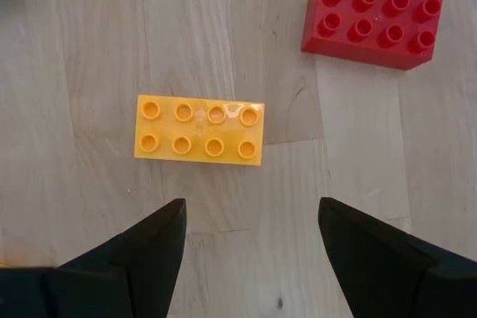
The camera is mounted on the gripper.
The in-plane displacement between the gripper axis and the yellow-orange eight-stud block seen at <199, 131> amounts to 2.2 centimeters to the left and 2.0 centimeters up.
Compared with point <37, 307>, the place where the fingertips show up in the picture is higher.
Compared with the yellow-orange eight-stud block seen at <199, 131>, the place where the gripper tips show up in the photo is lower.
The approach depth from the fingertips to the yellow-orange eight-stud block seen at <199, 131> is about 4.0 centimeters.
